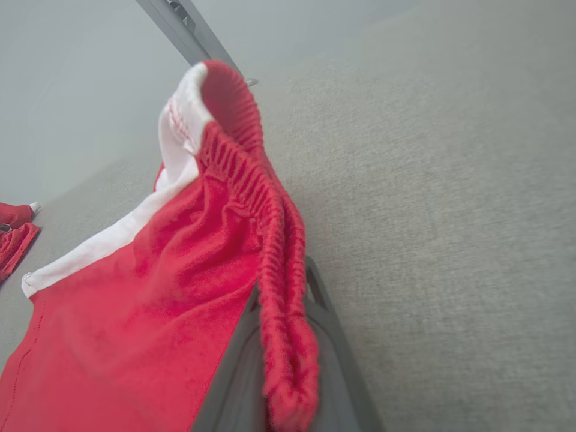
Not the pixel distance, the real one: how far is the surface at (302, 112) from the surface at (374, 161)?
1: 86 millimeters 2: 59 millimeters
1
Would you say the surface at (374, 161) is behind the surface at (302, 112), depth-wise, from the camera's view?
1: No 2: Yes
1
How far back from the lens is the surface at (361, 338)?
1: 39 millimeters 2: 121 millimeters 3: 22 millimeters 4: 69 millimeters
2
